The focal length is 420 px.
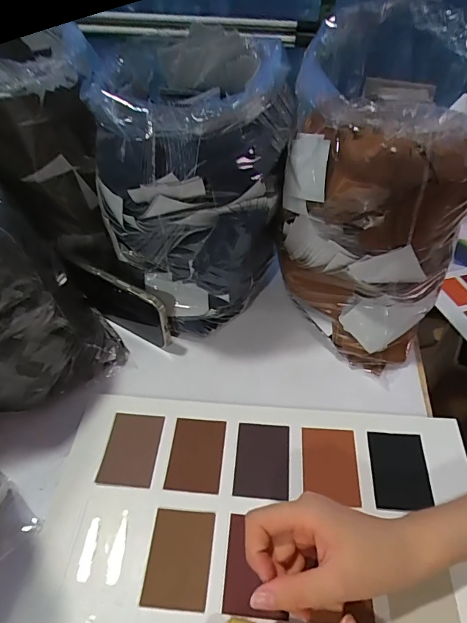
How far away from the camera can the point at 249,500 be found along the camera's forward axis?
0.354m

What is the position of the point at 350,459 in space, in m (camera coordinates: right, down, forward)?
(0.105, 0.132, 0.376)

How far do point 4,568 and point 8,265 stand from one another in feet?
0.774

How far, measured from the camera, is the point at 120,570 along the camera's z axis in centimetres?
32.0

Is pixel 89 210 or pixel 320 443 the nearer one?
pixel 320 443

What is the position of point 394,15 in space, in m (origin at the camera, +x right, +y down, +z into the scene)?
(0.149, -0.274, 0.389)

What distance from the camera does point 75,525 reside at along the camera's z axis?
0.344m

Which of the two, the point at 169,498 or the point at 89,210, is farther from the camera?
the point at 89,210

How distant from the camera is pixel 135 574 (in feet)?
1.046

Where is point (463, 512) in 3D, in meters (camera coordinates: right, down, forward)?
(0.163, 0.142, 0.298)

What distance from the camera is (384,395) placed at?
0.425 metres

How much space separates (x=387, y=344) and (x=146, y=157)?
288 millimetres

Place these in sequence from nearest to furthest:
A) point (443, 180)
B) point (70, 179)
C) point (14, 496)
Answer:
point (443, 180)
point (14, 496)
point (70, 179)

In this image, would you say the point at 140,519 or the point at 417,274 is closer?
the point at 140,519

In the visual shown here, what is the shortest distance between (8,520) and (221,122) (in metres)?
0.363

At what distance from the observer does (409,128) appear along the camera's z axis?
0.312 metres

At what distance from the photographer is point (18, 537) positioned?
340 millimetres

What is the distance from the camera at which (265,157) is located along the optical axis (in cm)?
36.9

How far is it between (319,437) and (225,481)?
0.312ft

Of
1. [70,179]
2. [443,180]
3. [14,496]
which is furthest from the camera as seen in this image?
[70,179]

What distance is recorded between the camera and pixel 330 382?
43.8 centimetres

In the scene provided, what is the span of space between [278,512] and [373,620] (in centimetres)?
10.6

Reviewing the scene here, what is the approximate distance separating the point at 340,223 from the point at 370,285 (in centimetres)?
7.0
